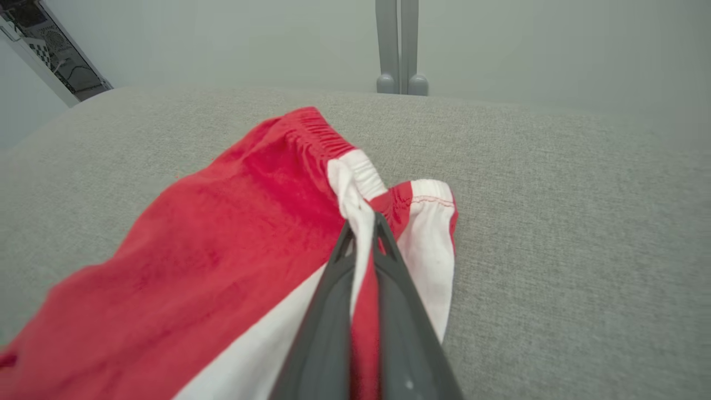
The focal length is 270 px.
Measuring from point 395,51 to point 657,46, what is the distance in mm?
411

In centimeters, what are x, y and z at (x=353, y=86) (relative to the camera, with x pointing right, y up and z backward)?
(-0.2, 25.3, -62.3)

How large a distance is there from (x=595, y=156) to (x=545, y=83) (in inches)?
15.14

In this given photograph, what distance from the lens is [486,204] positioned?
17.0 cm

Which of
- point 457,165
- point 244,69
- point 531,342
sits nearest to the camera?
point 531,342

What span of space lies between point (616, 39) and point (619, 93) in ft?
0.321

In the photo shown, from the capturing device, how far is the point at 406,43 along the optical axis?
1.699ft

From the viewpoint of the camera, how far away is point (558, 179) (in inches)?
7.01

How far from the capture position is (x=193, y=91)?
0.355 m

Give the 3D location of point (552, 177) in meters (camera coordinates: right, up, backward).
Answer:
(0.131, 0.014, -0.180)

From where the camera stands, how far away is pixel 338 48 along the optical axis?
57.0 centimetres

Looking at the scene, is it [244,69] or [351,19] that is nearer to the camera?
[351,19]

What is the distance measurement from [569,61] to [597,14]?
7.3cm

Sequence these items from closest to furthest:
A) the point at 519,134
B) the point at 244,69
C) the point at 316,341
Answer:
the point at 316,341
the point at 519,134
the point at 244,69

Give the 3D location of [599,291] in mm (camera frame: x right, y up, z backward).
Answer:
(118, -45, -129)

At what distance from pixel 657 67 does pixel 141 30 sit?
3.621 ft

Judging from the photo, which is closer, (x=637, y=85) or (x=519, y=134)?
(x=519, y=134)

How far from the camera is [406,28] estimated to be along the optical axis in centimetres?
49.8

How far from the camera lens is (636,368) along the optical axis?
10.8cm

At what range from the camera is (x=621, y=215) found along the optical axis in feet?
0.509

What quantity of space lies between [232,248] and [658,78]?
65.2cm

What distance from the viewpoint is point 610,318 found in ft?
0.398

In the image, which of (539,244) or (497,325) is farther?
(539,244)
